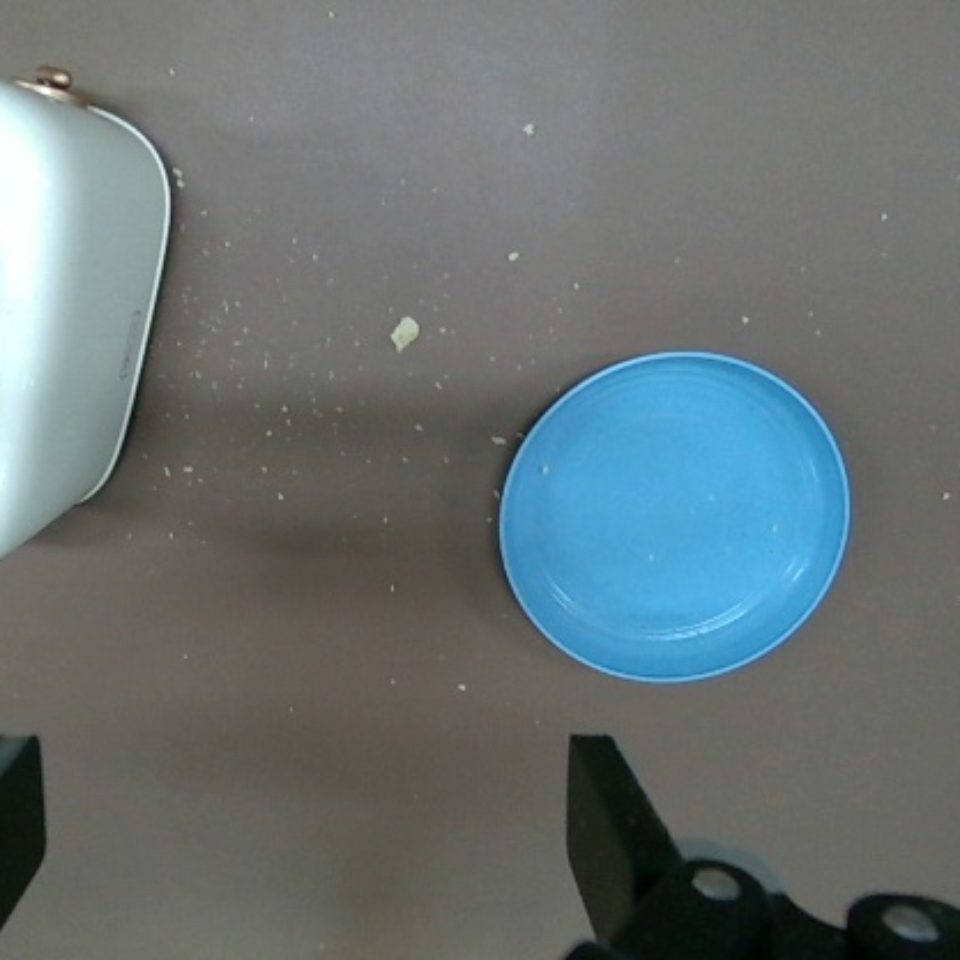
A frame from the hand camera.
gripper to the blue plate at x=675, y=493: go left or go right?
Right!
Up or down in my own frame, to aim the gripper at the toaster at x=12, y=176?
Shift up.
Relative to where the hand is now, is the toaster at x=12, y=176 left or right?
Should be left.
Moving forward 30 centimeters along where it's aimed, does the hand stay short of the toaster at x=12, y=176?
No.
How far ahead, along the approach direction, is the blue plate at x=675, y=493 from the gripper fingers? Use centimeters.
Approximately 35.8 centimeters.
